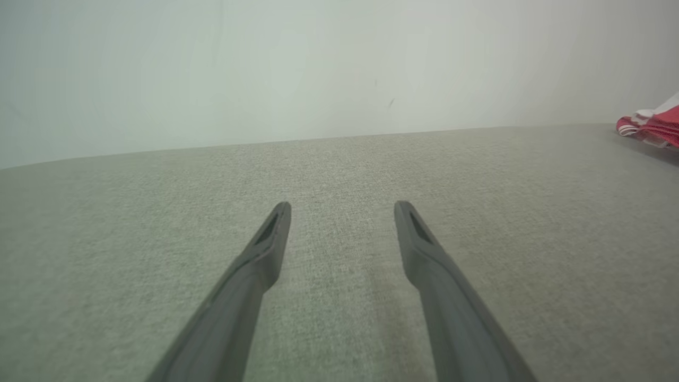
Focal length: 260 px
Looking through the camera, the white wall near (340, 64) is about 430 mm away.
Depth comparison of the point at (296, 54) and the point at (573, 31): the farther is the point at (573, 31).
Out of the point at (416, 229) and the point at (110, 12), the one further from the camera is the point at (110, 12).
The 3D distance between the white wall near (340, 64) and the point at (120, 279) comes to 423 mm.
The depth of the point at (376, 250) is 145 mm.
